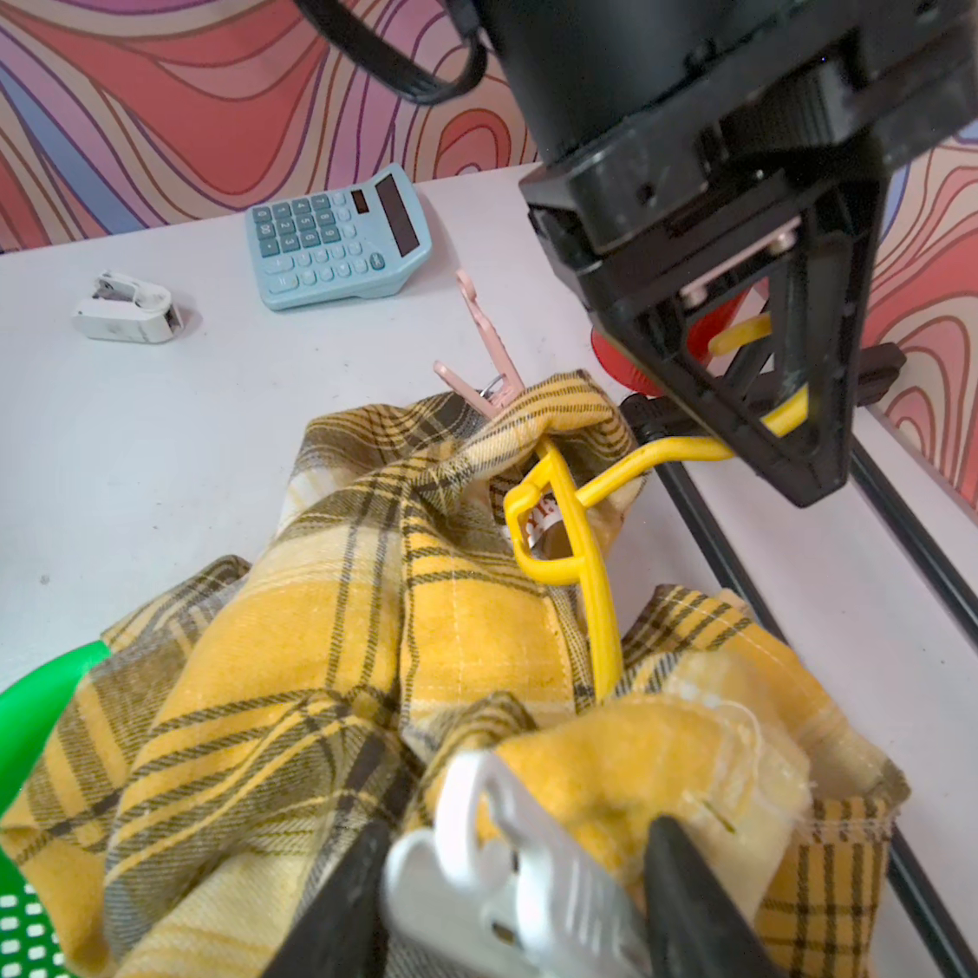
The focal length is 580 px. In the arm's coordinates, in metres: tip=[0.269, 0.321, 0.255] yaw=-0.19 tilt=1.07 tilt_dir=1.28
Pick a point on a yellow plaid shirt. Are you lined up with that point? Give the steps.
Yellow plaid shirt: pixel (297, 685)
Going straight down, the gripper lands at: (432, 911)
Gap right in the image ≈ -0.051 m
Gap up in the image ≈ 0.040 m
Image right, in the arm's axes = (cos(yaw), sin(yaw)) = (cos(-0.19), sin(-0.19)) = (0.982, -0.189)
Image up, in the arm's axes = (-sin(yaw), cos(yaw)) = (0.189, 0.982)
Move = gap right × image right + gap up × image up = -0.051 × (0.982, -0.189) + 0.040 × (0.189, 0.982) = (-0.043, 0.049) m
Goal = tip + move = (0.269, 0.321) + (-0.043, 0.049) = (0.226, 0.370) m
Distance to move = √((-0.043)² + 0.049²) = 0.065 m
Lined up (within 0.02 m)? 0.065 ≥ 0.02, so no
